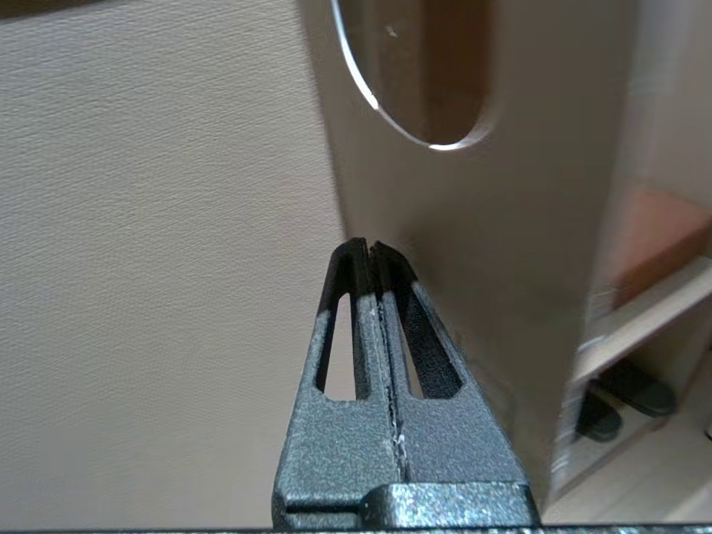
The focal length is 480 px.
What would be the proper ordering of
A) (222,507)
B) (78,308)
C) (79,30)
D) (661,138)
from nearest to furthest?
1. (79,30)
2. (78,308)
3. (222,507)
4. (661,138)

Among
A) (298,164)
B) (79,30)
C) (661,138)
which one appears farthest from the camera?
(661,138)

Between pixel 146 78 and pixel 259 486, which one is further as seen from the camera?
pixel 259 486

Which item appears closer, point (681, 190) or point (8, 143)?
point (8, 143)

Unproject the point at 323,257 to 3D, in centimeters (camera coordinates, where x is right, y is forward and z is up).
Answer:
(-1.3, 19.1, 0.3)

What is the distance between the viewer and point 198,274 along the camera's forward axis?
0.16m

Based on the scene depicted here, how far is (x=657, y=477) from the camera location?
97.8cm

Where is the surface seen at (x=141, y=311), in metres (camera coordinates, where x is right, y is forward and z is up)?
(-0.072, 0.155, -0.015)

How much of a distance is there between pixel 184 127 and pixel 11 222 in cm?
5.3

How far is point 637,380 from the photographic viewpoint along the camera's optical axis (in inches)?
40.70

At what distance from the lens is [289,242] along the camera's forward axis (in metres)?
0.18

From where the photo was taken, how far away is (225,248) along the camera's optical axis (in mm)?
163

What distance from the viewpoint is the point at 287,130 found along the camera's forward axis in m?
0.16

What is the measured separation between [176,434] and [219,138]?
0.391 feet

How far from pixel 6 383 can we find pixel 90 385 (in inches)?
0.96

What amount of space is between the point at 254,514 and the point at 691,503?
1.03m

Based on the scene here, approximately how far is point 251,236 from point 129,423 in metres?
0.08

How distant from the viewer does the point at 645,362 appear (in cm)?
104.6

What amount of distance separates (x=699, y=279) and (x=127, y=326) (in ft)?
2.99

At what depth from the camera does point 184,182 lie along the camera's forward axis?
144 mm

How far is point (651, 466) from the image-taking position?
996mm

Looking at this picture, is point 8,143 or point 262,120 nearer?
point 8,143

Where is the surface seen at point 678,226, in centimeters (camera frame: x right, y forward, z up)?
(50.6, 78.5, 6.3)
